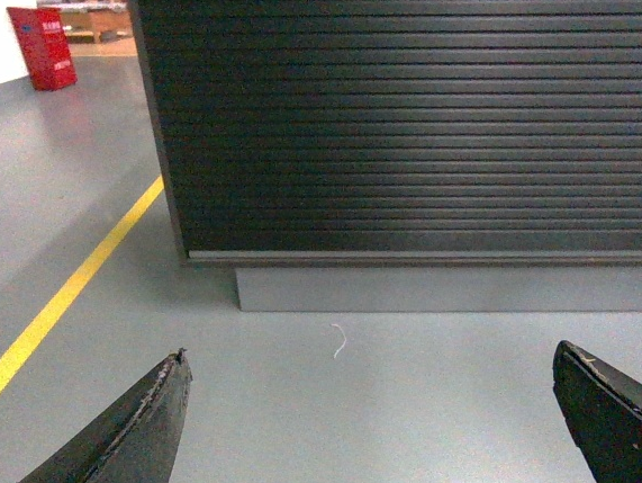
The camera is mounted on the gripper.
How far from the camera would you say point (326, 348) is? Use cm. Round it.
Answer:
Point (326, 348) sits about 92 cm away.
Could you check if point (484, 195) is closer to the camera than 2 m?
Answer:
yes
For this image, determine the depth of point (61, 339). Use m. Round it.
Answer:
It's 0.98 m away.
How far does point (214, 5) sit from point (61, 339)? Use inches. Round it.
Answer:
About 29 in apart.
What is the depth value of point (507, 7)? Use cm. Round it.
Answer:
Somewhere near 69 cm.
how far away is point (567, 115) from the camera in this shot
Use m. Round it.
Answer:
Close to 0.74 m.
